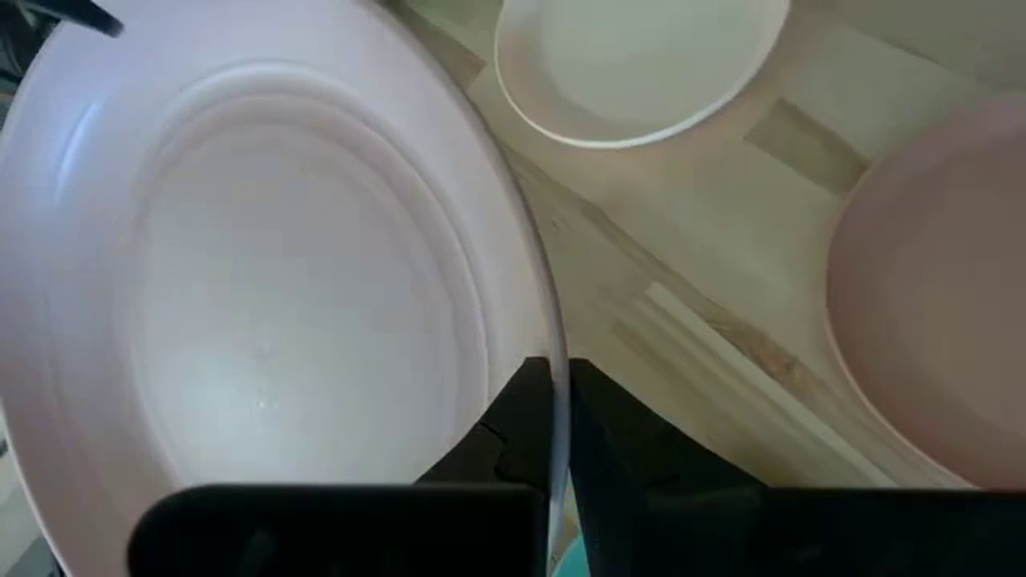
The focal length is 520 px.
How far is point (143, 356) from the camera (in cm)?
17.0
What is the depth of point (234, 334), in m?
0.156
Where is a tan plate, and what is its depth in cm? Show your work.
Pixel: (938, 305)
Edge pixels: (926, 129), (926, 454)
Span in pixels = 454 − 129 = 325 px
Physical span ≈ 16.0 cm
Depth = focal length × physical span / span in pixels = 520 × 16.0 / 325 = 25.6 cm
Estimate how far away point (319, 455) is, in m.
0.149
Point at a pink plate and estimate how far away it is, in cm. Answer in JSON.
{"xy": [273, 305], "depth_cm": 15.0}
